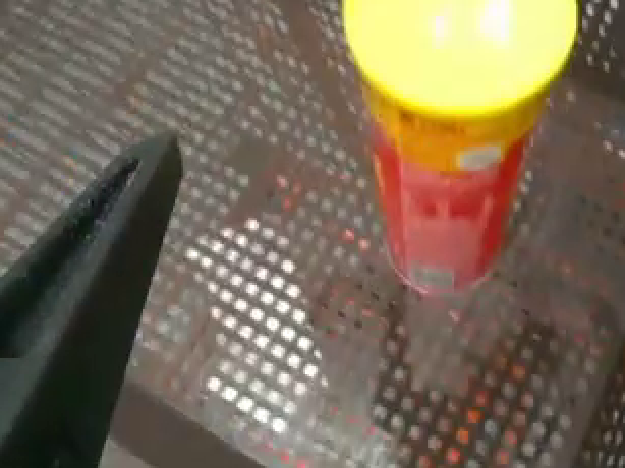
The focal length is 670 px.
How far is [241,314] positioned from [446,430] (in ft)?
0.440

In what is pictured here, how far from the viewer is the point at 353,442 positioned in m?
0.364

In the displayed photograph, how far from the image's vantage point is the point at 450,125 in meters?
0.209

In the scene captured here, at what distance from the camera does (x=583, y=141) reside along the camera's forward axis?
396 millimetres

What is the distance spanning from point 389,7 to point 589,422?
9.86 inches

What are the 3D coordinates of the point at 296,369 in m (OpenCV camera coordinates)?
(-0.008, 0.077, 0.382)

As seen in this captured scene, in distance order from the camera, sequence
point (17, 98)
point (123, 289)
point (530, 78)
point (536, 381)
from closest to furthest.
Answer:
point (123, 289) → point (530, 78) → point (536, 381) → point (17, 98)

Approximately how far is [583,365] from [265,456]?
0.592 feet

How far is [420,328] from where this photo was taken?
38.0 cm

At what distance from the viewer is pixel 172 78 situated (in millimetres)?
458

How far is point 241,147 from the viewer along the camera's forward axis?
0.434 meters

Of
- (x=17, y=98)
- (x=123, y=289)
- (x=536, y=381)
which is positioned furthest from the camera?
(x=17, y=98)

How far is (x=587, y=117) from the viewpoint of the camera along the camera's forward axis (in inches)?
15.75

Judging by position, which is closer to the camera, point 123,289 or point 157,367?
point 123,289

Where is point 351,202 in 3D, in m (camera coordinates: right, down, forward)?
(0.025, -0.019, 0.410)

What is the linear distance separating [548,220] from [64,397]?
34.9 centimetres

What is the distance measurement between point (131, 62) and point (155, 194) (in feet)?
1.243

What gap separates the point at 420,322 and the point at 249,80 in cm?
19.8

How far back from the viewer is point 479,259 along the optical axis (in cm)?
34.0

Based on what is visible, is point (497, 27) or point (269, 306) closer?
point (497, 27)

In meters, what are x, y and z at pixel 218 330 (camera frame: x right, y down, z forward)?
(-0.053, 0.056, 0.394)

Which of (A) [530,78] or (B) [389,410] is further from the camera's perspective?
(B) [389,410]

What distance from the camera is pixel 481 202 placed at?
26.9cm
